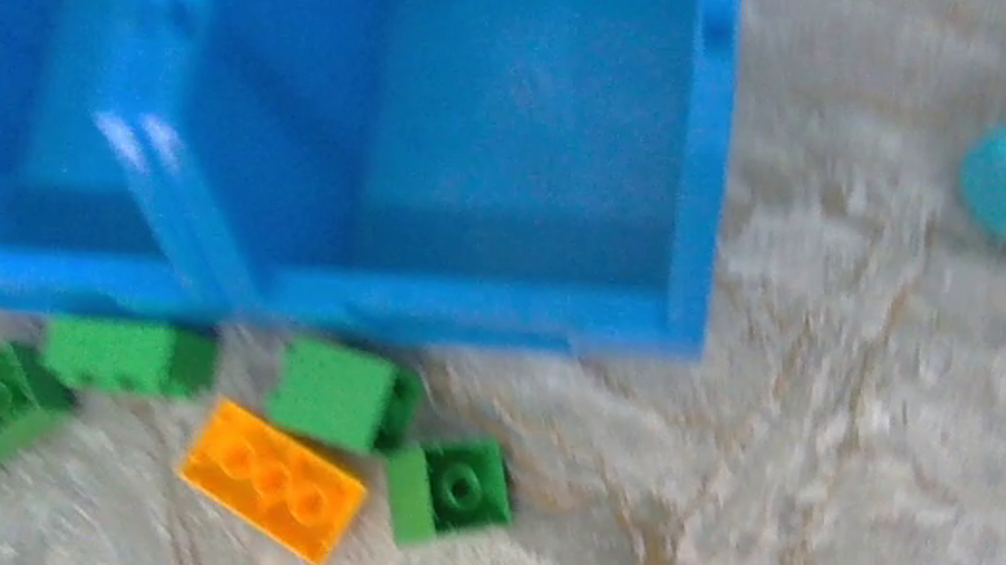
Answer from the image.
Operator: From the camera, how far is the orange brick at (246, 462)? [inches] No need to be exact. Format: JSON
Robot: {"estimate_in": 10}
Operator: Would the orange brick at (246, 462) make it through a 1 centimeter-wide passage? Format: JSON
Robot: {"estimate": false}
